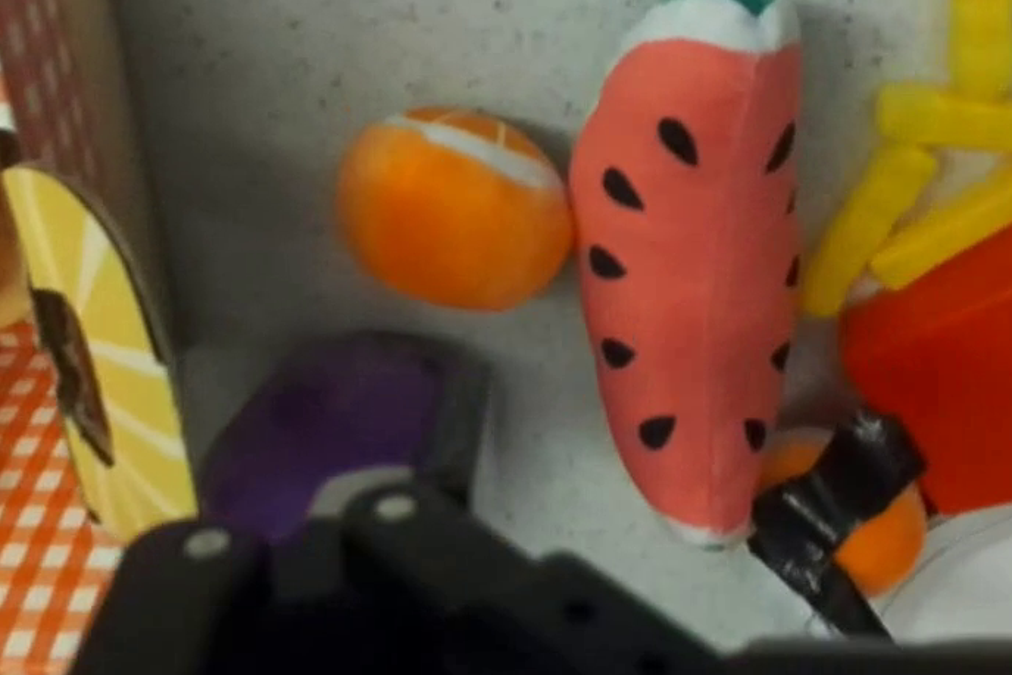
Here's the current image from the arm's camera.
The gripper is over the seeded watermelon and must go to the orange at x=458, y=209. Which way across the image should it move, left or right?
left

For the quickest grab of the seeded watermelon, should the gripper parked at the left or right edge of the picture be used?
right

